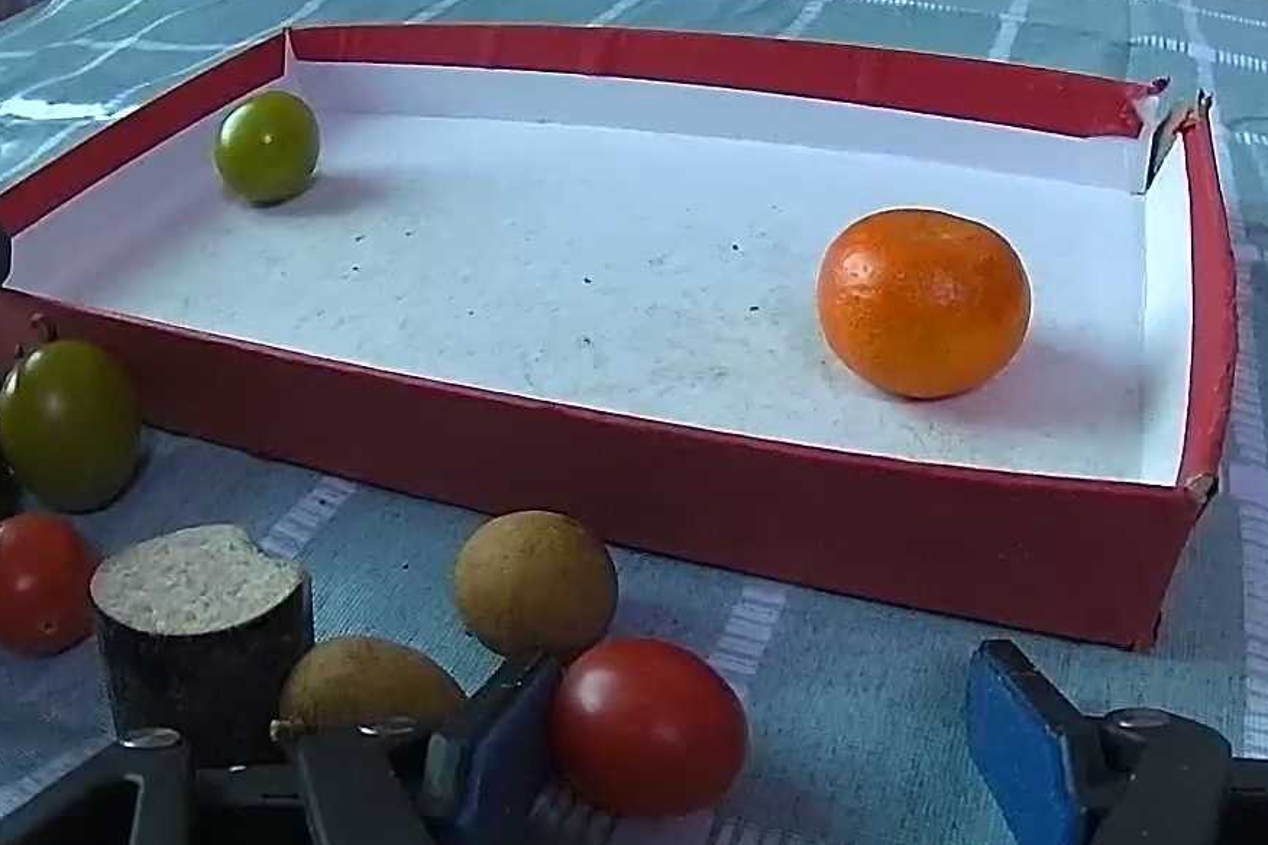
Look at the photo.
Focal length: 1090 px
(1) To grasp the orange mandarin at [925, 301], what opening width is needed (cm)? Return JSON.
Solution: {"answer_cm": 4.5}
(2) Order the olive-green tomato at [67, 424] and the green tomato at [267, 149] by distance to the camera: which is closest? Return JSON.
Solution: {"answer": "olive-green tomato"}
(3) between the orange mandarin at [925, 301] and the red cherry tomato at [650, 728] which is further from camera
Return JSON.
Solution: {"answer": "orange mandarin"}
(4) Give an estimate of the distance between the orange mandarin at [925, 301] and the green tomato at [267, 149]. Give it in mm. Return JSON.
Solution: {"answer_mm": 211}
